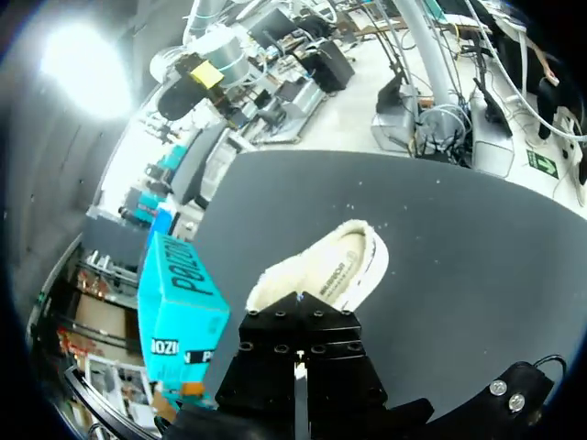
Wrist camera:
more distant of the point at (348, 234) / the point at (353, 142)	The point at (353, 142)
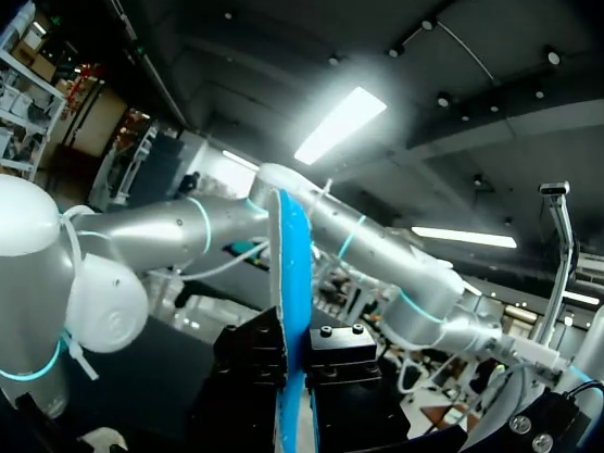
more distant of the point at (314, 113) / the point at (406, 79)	The point at (314, 113)
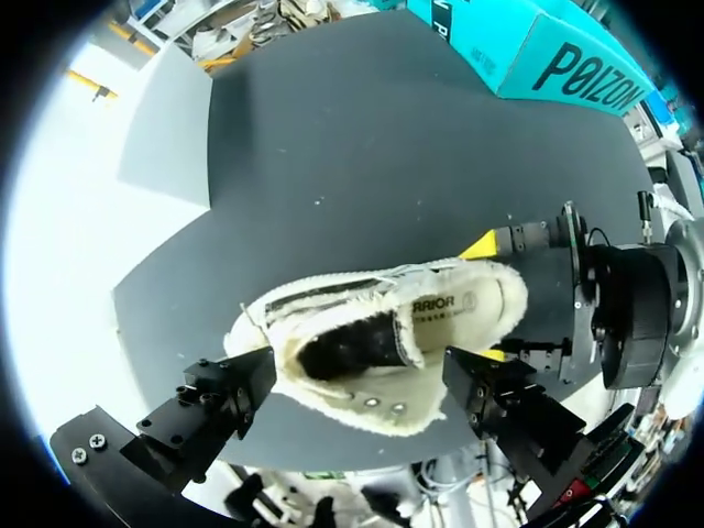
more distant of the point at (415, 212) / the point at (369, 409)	The point at (415, 212)
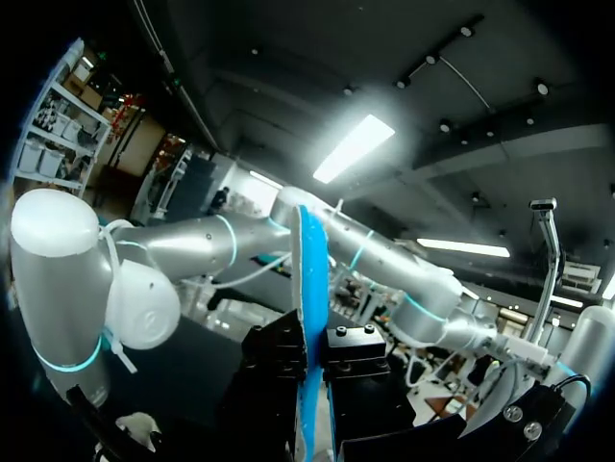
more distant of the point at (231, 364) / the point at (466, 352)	The point at (231, 364)
